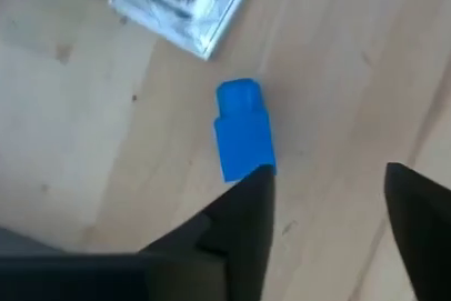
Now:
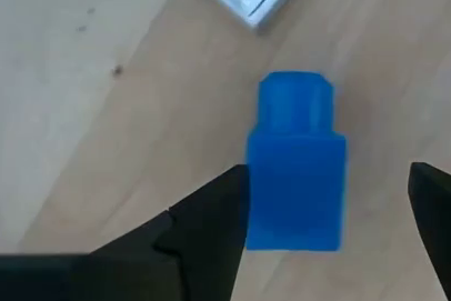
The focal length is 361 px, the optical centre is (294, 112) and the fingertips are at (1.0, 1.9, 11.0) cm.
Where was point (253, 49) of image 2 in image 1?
[210, 70]
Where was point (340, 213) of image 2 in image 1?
[269, 148]
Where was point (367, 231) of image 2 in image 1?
[299, 159]
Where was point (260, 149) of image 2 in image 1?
[220, 126]
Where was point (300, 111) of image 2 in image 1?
[241, 101]
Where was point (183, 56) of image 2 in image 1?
[170, 82]
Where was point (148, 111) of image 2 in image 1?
[157, 118]
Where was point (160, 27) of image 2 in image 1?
[153, 68]
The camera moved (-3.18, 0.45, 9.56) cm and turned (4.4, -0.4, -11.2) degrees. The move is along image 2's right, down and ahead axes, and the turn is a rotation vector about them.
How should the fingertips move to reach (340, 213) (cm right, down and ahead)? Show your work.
In image 1: (269, 148)
Lens distortion: small
With the camera's turn undone = (269, 148) rotated by (-4.4, 0.4, 11.2) degrees = (262, 171)
Disparity in x = 262 − 340 = -78 px
Pixels from centre = 262 − 294 = -32 px
Depth = (focal length × move right − pixels from centre × move ahead) / disparity = (361 × (-3.18) − (-32) × 9.56) / (-78) = (-1147.98 − (-305.92)) / (-78) = -842.06 / (-78) = 10.8 cm
Right of the camera = (x − centre x) × depth / focal length = (340 − 294) × 10.8 / 361 = 1.4 cm
Down from the camera = (y − centre y) × depth / focal length = (213 − 112) × 10.8 / 361 = 3.0 cm
From the fingertips = (right, down, depth) − fingertips = (1.4, 3.0, 10.8) − (1.0, 1.9, 11.0) = (0.4, 1.1, -0.2) cm
Between the fingers? maybe
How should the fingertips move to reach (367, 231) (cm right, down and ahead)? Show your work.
In image 1: (299, 159)
Lens distortion: small
With the camera's turn undone = (299, 159) rotated by (-4.4, 0.4, 11.2) degrees = (290, 188)
Disparity in x = 290 − 367 = -77 px
Pixels from centre = 290 − 294 = -4 px
Depth = (focal length × move right − pixels from centre × move ahead) / disparity = (361 × (-3.18) − (-4) × 9.56) / (-77) = (-1147.98 − (-38.24)) / (-77) = -1109.74 / (-77) = 14.4 cm
Right of the camera = (x − centre x) × depth / focal length = (367 − 294) × 14.4 / 361 = 2.9 cm
Down from the camera = (y − centre y) × depth / focal length = (231 − 112) × 14.4 / 361 = 4.7 cm
From the fingertips = (right, down, depth) − fingertips = (2.9, 4.7, 14.4) − (1.0, 1.9, 11.0) = (1.9, 2.8, 3.4) cm
Between the fingers? no
